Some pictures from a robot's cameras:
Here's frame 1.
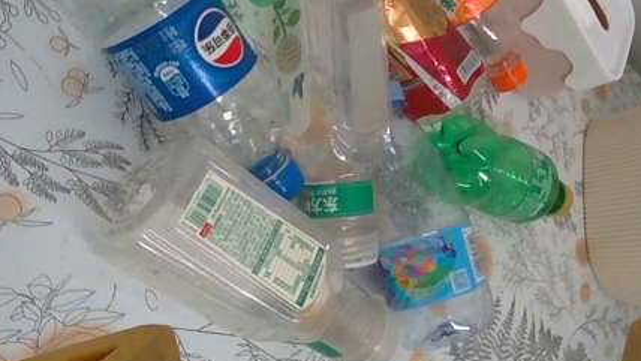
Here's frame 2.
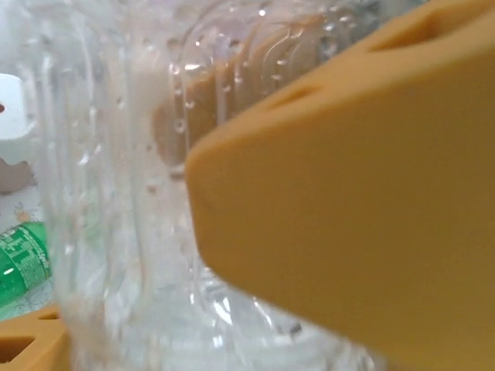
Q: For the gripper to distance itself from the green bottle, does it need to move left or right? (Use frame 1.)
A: Left.
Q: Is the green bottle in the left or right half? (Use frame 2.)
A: Left.
